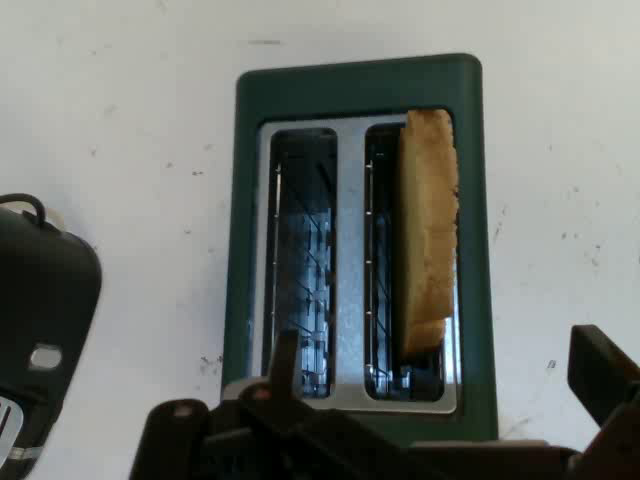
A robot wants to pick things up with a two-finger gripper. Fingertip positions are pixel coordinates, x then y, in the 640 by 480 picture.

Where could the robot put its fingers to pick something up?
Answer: [[394, 229], [484, 230]]

